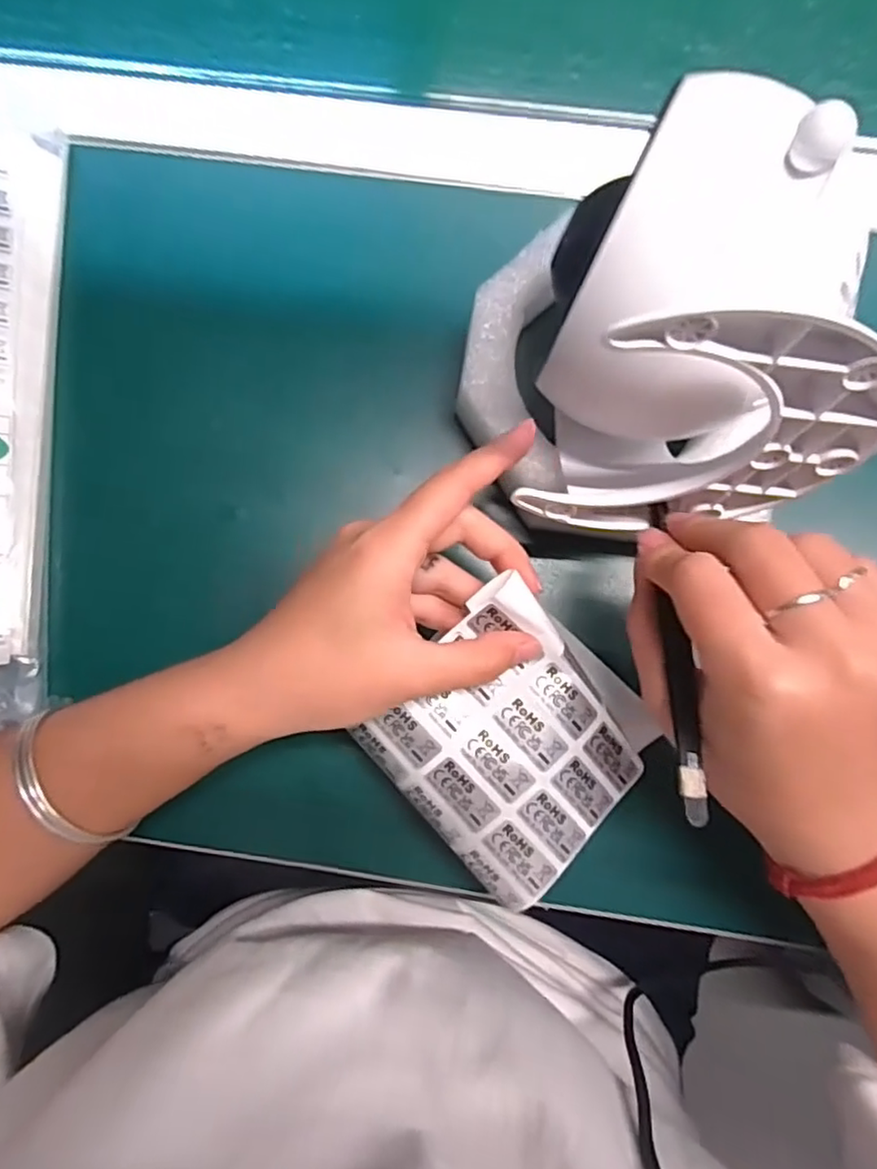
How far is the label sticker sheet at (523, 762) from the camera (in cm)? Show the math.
Opposite edges: (441, 637), (612, 810)
Real span ≈ 10.1 cm
Span in pixels = √((612 - 441)² + (810 - 637)²) = 243 px
Focal length ≈ 630 px
Depth = focal length · real span / span in pixels = 630 · 10.1 / 243 = 26.2 cm
